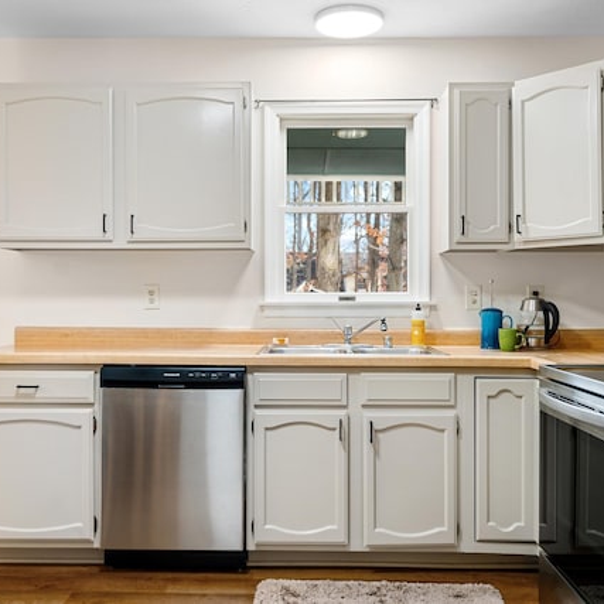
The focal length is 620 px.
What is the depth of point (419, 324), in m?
2.947
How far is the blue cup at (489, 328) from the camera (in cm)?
285.5
